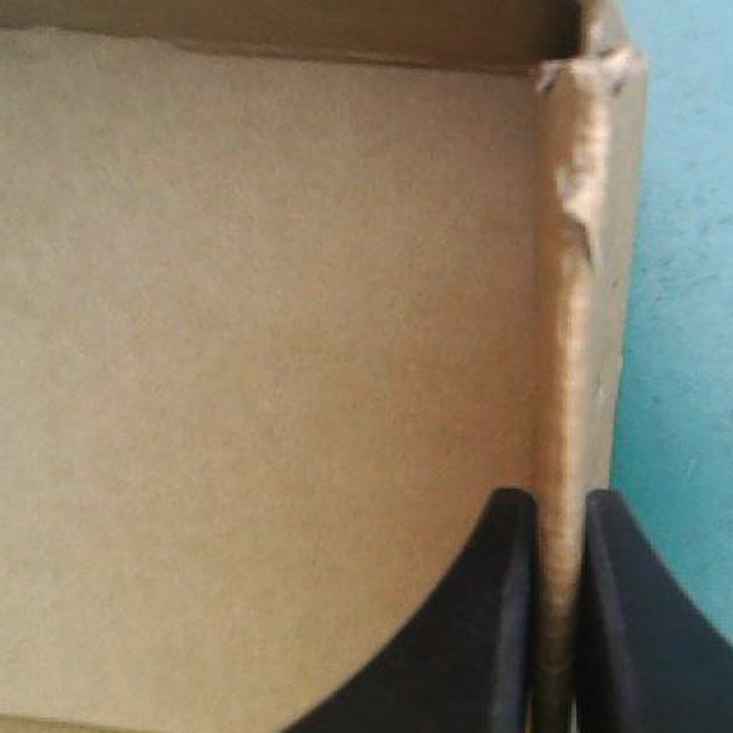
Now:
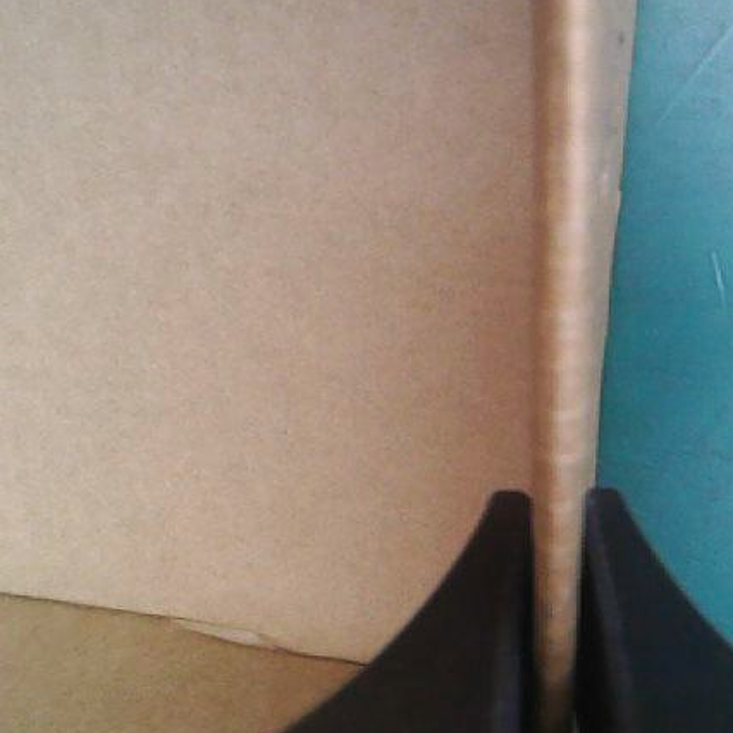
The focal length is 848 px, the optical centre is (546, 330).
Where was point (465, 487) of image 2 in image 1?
hidden
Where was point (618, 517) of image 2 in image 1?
on the gripper
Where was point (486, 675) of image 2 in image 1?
on the gripper
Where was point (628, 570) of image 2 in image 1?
on the gripper
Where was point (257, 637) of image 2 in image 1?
out of view
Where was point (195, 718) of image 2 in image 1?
out of view
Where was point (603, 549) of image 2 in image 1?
on the gripper
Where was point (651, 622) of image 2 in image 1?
on the gripper
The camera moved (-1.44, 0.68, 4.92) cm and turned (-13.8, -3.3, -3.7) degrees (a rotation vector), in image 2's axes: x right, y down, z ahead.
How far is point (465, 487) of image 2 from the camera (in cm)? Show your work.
Match in image 1: hidden, so can't triangulate
Estimated depth: about 18.1 cm
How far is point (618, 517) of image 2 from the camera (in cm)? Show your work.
Match in image 1: it moves with the camera, so can't triangulate
Estimated depth: about 11.0 cm
